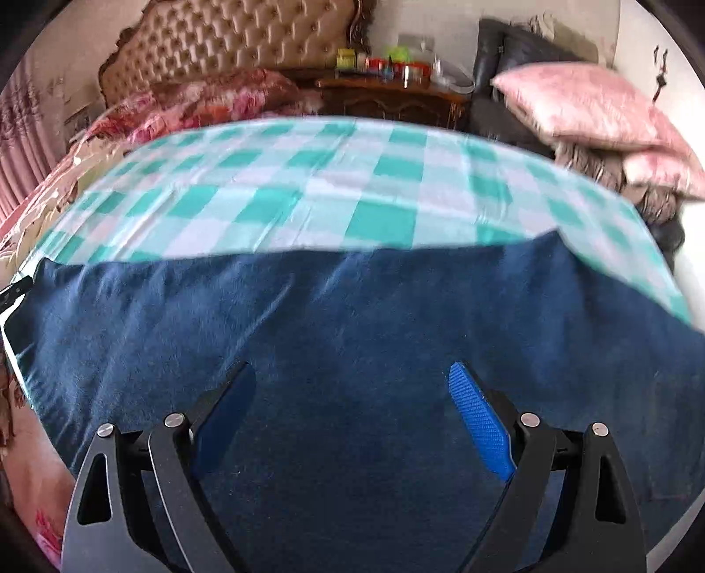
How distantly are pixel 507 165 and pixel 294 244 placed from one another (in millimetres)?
350

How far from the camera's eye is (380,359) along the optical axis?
0.15 meters

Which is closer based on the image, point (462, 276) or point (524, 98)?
point (462, 276)

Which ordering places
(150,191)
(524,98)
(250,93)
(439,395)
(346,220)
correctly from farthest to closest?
1. (250,93)
2. (524,98)
3. (150,191)
4. (346,220)
5. (439,395)

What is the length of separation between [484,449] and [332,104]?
1149 mm

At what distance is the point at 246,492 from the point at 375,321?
12.7 cm

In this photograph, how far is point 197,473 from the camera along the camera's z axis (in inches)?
2.01

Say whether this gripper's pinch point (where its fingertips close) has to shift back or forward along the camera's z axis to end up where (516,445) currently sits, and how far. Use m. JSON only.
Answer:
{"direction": "back", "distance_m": 0.070}

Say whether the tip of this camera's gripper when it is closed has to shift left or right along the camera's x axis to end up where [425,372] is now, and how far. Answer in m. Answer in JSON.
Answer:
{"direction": "right", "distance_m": 0.040}

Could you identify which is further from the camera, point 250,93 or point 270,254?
point 250,93

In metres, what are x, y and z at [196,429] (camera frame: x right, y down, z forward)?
(-0.046, 0.039, 0.062)

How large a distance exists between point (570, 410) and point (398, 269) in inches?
6.13

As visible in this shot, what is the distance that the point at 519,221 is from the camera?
25.3cm

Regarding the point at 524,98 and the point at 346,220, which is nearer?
the point at 346,220

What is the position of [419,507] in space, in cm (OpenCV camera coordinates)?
(3.3, 10.9, 10.4)

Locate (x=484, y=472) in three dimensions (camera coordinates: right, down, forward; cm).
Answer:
(7.1, 9.7, 11.1)

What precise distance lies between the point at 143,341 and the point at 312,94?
1.27 meters

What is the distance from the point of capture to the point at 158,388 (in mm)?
138

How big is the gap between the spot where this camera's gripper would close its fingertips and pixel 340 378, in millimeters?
23

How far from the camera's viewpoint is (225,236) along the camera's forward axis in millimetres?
238

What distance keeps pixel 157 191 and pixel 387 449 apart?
0.44m

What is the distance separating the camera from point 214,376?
0.478 feet

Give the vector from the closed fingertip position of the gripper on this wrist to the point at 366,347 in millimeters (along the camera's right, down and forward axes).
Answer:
(6, -5, 28)

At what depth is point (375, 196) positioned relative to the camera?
0.882 ft

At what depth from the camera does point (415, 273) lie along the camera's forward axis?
18.4 centimetres

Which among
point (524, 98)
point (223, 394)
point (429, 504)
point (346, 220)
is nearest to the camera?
point (223, 394)

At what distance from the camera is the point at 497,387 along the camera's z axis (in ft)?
0.45
